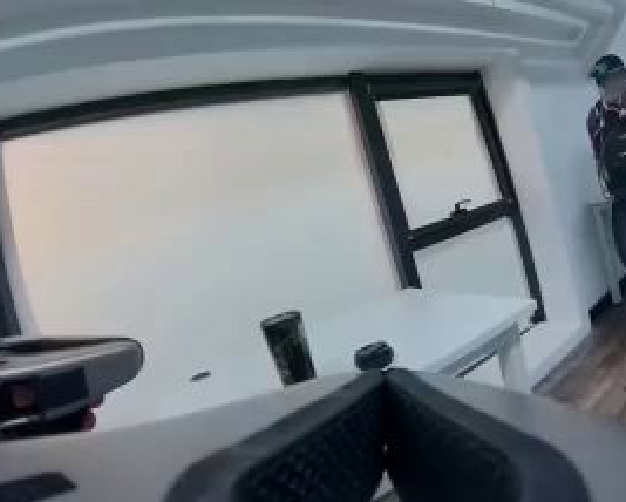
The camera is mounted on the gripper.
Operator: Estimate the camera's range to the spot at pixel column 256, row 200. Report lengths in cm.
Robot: Approximately 166.4 cm.
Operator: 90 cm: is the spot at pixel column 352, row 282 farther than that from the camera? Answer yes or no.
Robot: Yes.
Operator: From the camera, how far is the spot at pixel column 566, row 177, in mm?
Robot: Approximately 1904 mm.
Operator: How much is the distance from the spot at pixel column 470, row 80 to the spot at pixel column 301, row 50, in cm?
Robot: Approximately 125.5 cm.
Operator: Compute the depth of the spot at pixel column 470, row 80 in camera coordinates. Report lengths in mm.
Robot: Approximately 1984 mm.
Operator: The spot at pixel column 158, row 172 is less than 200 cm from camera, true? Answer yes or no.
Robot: Yes.
